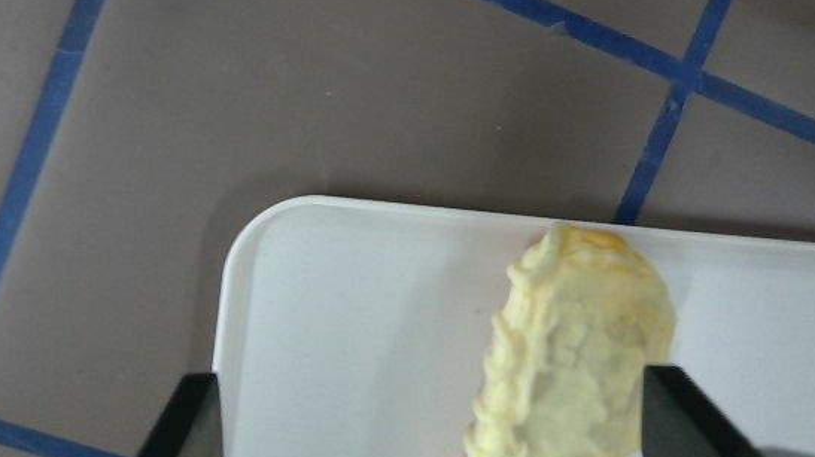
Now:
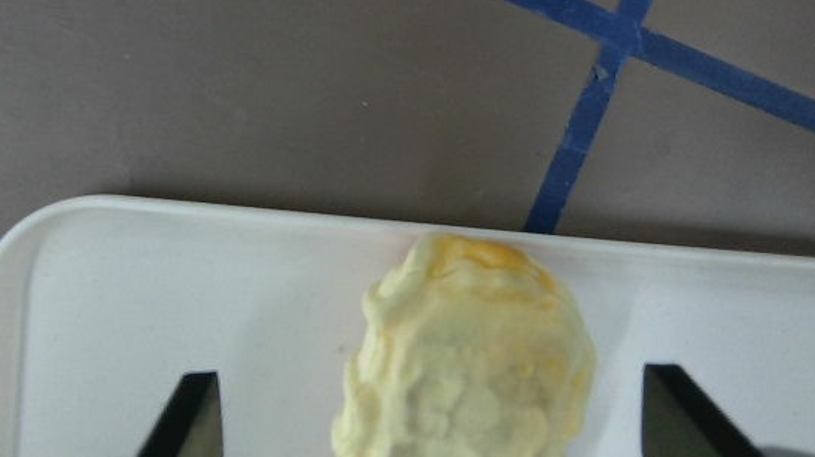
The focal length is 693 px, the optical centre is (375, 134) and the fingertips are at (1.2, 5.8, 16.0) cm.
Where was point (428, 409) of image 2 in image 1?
[561, 347]
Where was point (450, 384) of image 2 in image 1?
[577, 329]
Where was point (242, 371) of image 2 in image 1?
[405, 327]
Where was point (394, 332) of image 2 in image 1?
[537, 293]
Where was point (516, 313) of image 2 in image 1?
[623, 280]
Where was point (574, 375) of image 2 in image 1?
[663, 324]
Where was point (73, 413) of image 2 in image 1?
[279, 359]
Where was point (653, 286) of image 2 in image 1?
[709, 264]
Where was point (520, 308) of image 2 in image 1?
[626, 277]
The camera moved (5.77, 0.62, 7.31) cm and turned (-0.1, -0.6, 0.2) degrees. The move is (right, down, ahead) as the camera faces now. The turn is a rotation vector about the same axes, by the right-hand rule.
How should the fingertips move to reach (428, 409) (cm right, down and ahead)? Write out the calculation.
In image 1: (561, 347)
Lens distortion: small
Without the rotation = (561, 347) rotated by (0.1, 0.6, -0.2) degrees = (569, 346)
Shift in x = 569 − 428 = 141 px
Pixels from centre = 569 − 375 = 194 px
Depth = (focal length × move right − pixels from centre × move ahead) / shift = (693 × 5.77 − 194 × 7.31) / 141 = (3998.61 − 1418.14) / 141 = 2580.47 / 141 = 18.3 cm
Right of the camera = (x − centre x) × depth / focal length = (428 − 375) × 18.3 / 693 = 1.4 cm
Down from the camera = (y − centre y) × depth / focal length = (409 − 134) × 18.3 / 693 = 7.3 cm
From the fingertips = (right, down, depth) − fingertips = (1.4, 7.3, 18.3) − (1.2, 5.8, 16.0) = (0.2, 1.5, 2.3) cm
Between the fingers? no
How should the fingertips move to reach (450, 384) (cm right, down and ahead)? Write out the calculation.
In image 1: (577, 329)
Lens distortion: small
Without the rotation = (577, 329) rotated by (0.1, 0.6, -0.2) degrees = (585, 328)
Shift in x = 585 − 450 = 135 px
Pixels from centre = 585 − 375 = 210 px
Depth = (focal length × move right − pixels from centre × move ahead) / shift = (693 × 5.77 − 210 × 7.31) / 135 = (3998.61 − 1535.1) / 135 = 2463.51 / 135 = 18.2 cm
Right of the camera = (x − centre x) × depth / focal length = (450 − 375) × 18.2 / 693 = 2.0 cm
Down from the camera = (y − centre y) × depth / focal length = (384 − 134) × 18.2 / 693 = 6.6 cm
From the fingertips = (right, down, depth) − fingertips = (2.0, 6.6, 18.2) − (1.2, 5.8, 16.0) = (0.8, 0.8, 2.2) cm
Between the fingers? no
